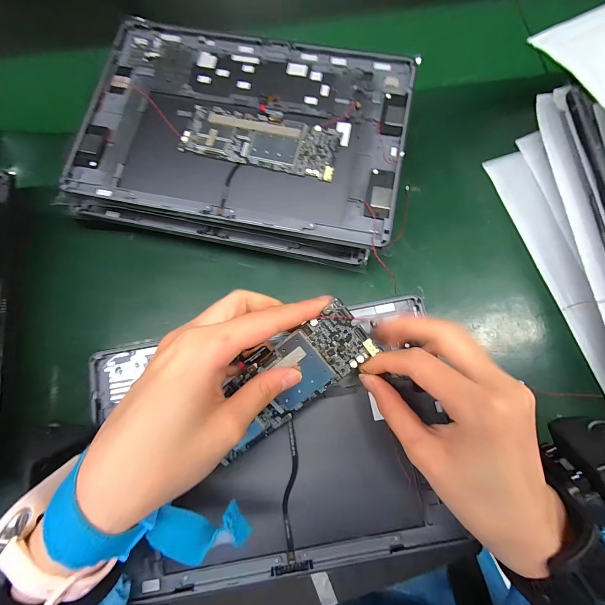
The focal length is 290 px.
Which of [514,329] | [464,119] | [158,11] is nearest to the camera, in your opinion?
[514,329]

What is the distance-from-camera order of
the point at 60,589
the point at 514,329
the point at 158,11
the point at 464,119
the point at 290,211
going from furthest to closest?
1. the point at 158,11
2. the point at 464,119
3. the point at 514,329
4. the point at 290,211
5. the point at 60,589

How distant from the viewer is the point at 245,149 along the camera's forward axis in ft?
0.76

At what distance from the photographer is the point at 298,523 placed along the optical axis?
0.21m

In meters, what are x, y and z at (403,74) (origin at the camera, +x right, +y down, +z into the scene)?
(0.083, -0.188, 0.239)

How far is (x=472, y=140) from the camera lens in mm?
280

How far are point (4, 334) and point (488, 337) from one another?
0.40 metres

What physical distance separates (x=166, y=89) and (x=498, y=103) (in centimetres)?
31.3

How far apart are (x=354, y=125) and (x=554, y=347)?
0.800 ft

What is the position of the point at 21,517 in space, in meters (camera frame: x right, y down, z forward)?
(-0.123, 0.094, 0.127)

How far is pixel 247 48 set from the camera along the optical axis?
9.87 inches

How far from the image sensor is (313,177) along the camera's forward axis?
0.742ft

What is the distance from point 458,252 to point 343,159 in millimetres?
130

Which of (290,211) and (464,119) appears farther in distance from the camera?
(464,119)

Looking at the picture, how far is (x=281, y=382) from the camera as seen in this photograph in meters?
0.17

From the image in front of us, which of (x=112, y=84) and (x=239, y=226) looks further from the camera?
(x=112, y=84)

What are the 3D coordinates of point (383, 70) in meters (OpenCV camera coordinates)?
(0.068, -0.193, 0.242)

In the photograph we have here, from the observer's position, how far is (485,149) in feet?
0.92

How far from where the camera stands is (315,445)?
23.5cm

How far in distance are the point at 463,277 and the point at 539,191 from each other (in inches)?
4.26

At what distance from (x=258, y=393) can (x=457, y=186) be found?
0.26m

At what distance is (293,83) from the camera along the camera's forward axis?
0.800ft

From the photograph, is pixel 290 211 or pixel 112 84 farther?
pixel 112 84
